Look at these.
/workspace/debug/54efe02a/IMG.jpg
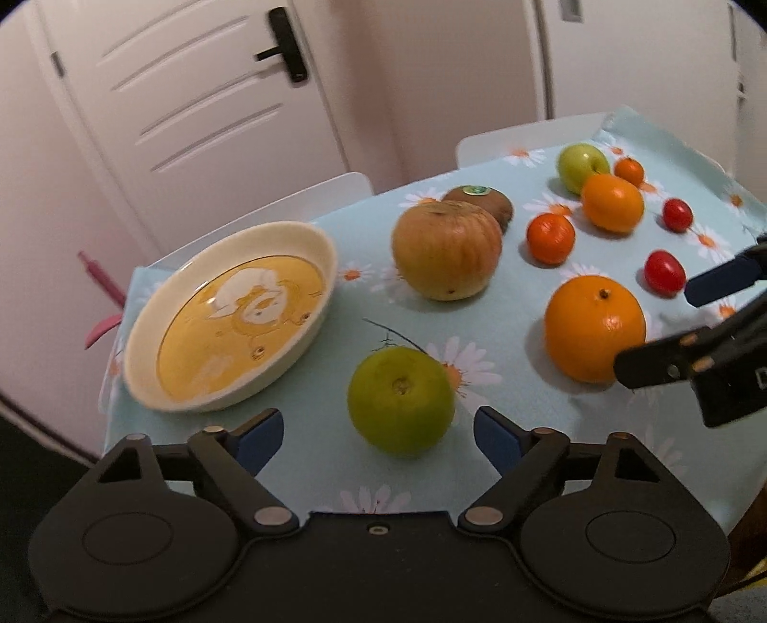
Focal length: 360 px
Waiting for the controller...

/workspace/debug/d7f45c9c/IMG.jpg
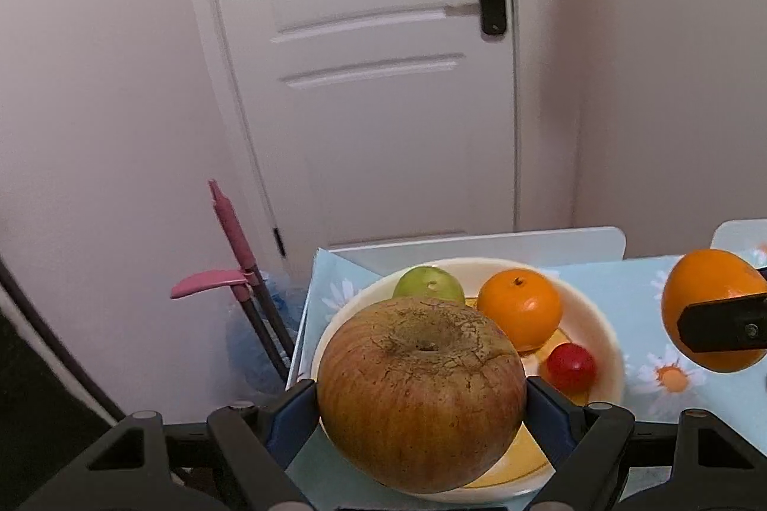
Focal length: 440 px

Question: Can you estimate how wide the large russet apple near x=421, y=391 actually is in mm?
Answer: 65

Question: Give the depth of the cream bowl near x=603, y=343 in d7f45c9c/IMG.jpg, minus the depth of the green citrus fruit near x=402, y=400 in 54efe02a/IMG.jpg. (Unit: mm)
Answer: 126

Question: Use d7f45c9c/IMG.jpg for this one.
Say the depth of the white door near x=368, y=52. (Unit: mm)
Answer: 1044

